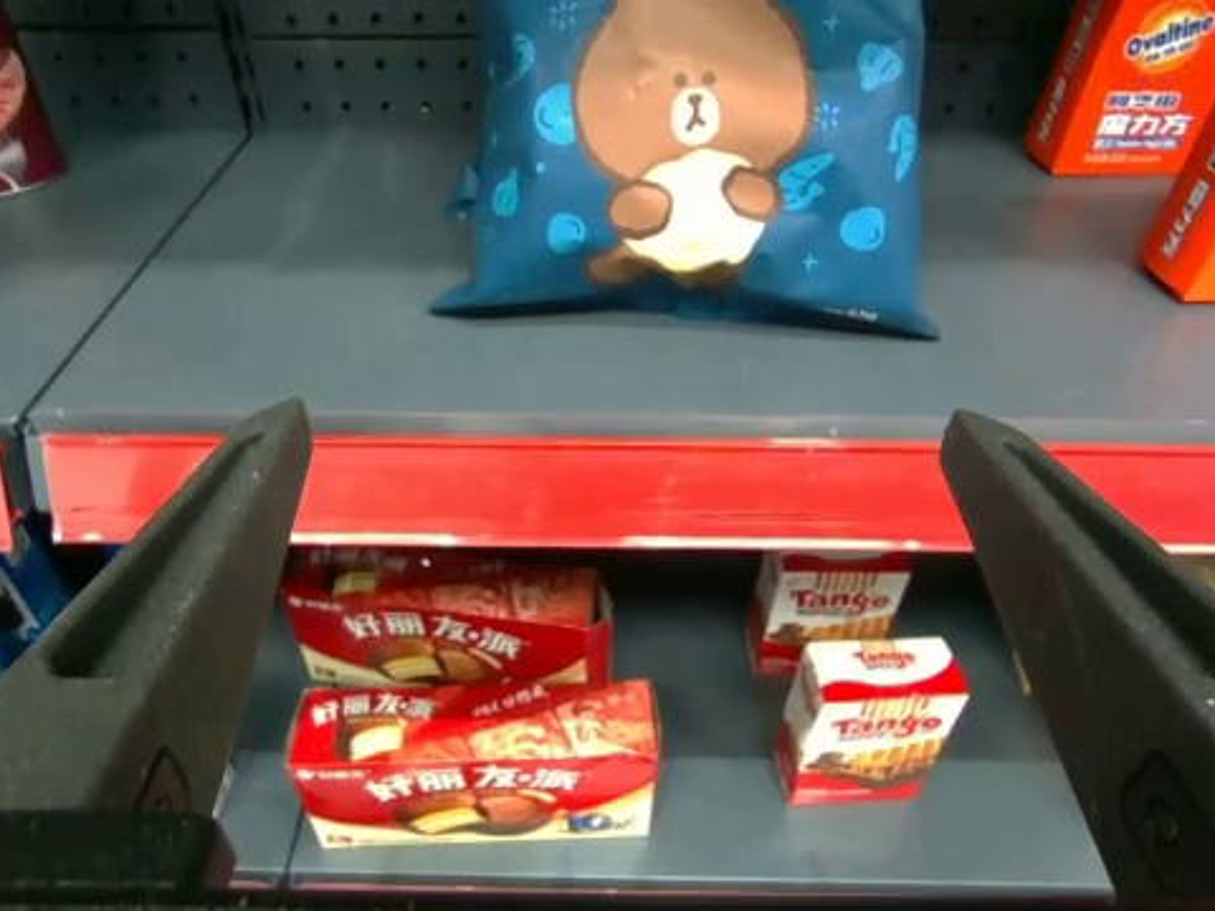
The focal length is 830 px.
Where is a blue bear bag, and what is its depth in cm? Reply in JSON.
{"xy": [692, 180], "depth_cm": 30.3}
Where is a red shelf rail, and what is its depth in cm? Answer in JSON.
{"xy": [507, 492], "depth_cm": 30.3}
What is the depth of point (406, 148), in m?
0.49
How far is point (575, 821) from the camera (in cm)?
58.0
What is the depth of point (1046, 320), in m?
0.36
